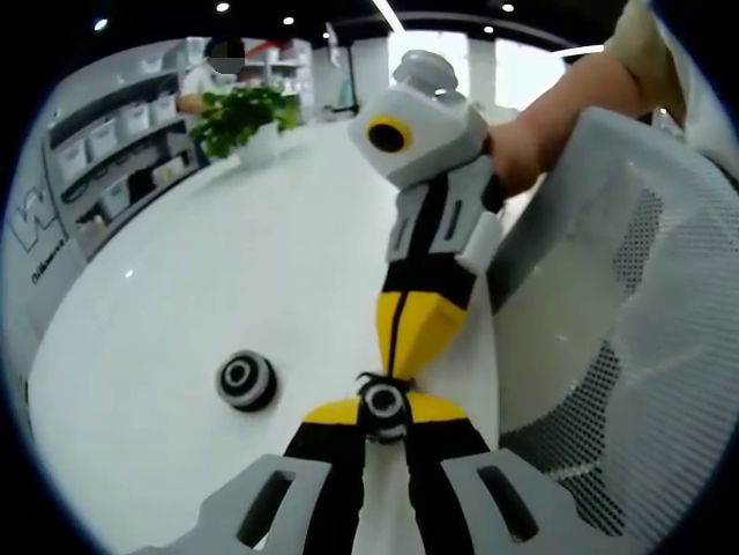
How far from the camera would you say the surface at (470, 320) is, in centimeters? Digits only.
18.0
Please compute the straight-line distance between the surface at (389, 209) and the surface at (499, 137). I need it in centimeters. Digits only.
19.3
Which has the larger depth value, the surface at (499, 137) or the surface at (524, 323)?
surface at (524, 323)
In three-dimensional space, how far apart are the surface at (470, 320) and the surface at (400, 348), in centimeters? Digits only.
8.4
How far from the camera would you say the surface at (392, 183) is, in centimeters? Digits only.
16.7
